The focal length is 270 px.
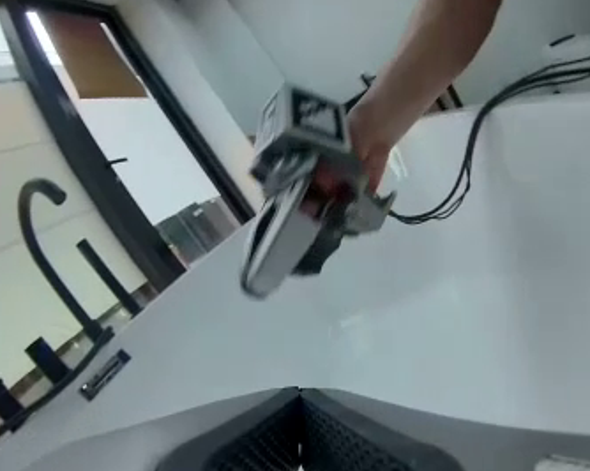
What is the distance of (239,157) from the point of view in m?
1.730

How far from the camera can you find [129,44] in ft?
5.024

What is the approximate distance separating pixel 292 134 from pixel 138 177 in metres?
1.311

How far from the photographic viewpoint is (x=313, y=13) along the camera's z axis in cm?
188.2

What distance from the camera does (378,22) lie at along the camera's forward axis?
1797mm

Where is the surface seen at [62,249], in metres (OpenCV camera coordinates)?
(-0.871, 0.045, 0.806)

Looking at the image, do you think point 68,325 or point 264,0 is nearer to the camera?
point 68,325

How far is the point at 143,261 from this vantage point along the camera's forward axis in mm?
1047

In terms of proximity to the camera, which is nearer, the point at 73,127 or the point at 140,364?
the point at 140,364

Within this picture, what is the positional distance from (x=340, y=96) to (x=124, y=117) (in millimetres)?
1638

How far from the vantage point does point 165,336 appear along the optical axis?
1.578ft

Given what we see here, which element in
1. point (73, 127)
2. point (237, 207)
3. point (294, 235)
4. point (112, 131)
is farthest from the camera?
point (237, 207)

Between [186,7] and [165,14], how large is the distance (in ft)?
1.858

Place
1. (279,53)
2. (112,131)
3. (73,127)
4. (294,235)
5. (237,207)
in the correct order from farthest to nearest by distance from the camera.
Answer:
(279,53), (237,207), (112,131), (73,127), (294,235)

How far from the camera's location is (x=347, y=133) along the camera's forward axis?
238 millimetres

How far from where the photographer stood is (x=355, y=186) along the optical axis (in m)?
0.236

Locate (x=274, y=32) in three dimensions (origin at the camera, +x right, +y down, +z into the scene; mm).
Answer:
(-166, -1769, 2007)

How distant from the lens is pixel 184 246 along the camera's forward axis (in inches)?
51.10

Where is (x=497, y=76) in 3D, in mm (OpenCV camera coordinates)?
(1656, -1318, 1717)

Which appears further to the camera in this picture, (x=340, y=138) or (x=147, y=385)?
(x=147, y=385)

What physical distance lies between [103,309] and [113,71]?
4.852ft

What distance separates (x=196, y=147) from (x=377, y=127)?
5.549ft

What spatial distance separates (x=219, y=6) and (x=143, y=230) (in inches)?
82.72
